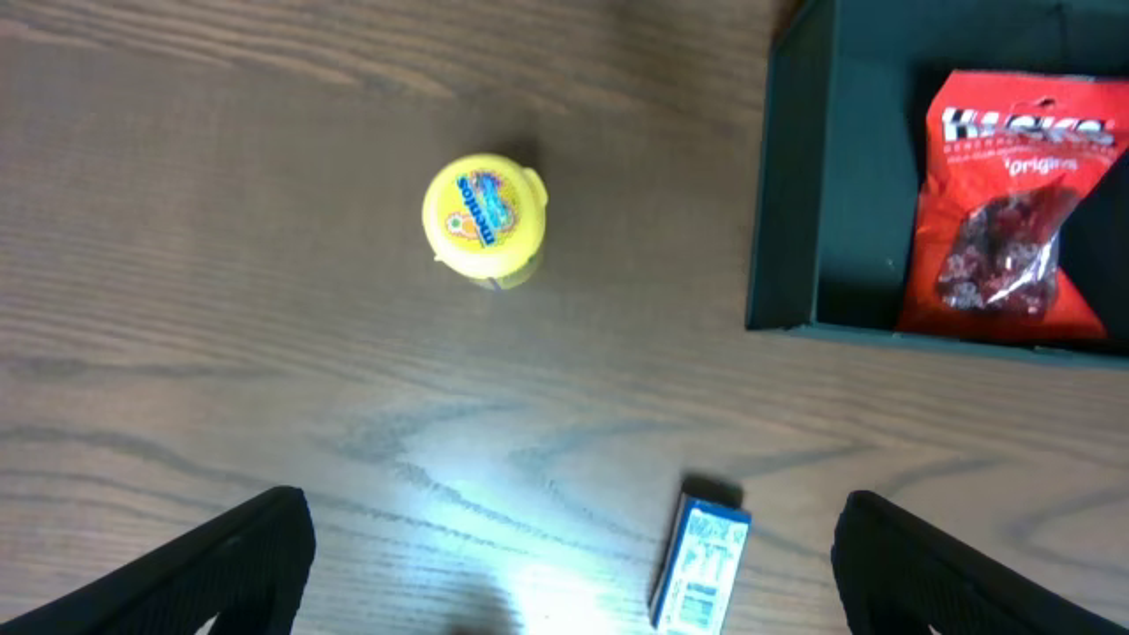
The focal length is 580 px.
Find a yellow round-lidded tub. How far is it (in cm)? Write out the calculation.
Pixel: (487, 196)
Endpoints: (470, 278), (498, 156)
Size in pixels = sqrt((498 - 470)**2 + (278 - 156)**2) = 125 px
Real size ~ 5.7 cm
Depth = focal length * real size / size in pixels = 580 * 5.7 / 125 = 26.4 cm
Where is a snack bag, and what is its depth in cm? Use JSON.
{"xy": [1029, 131], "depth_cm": 31.4}
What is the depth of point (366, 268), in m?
0.35
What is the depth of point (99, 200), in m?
0.34
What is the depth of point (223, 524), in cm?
7.8
